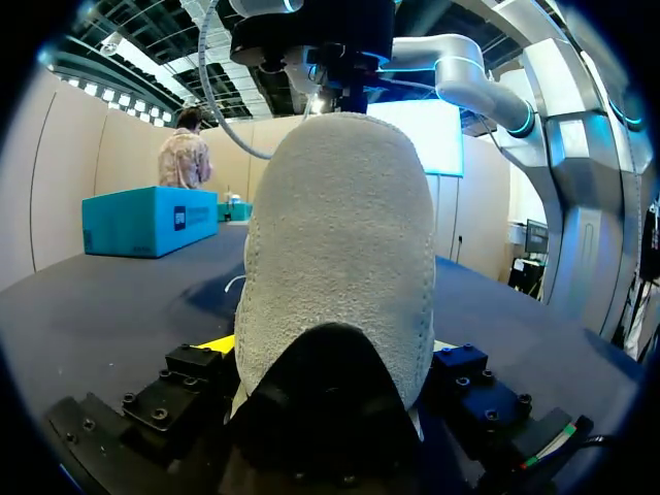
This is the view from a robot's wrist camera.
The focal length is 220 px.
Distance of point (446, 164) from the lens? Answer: ~53.3 inches
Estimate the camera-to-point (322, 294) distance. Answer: ~2.7 inches
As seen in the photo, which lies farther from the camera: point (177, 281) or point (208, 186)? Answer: point (208, 186)
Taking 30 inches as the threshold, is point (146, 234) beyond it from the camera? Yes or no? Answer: no
